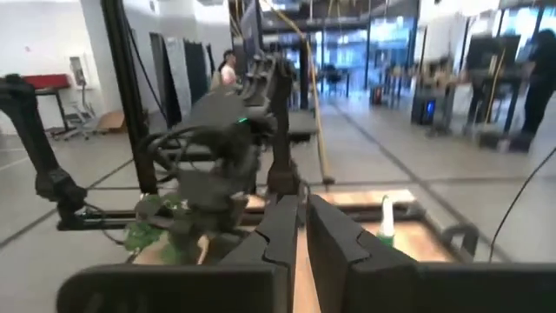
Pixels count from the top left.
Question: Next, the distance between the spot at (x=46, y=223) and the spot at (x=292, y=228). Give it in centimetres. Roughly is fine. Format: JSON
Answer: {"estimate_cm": 312}

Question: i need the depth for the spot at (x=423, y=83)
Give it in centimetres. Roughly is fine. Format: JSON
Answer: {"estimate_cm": 482}

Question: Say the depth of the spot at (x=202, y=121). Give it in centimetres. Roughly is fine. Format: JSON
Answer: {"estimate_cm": 32}

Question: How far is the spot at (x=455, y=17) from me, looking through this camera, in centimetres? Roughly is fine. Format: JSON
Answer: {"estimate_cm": 449}

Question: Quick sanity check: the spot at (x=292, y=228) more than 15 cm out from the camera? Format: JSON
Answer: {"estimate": false}

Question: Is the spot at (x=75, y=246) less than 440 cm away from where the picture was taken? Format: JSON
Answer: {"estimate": true}

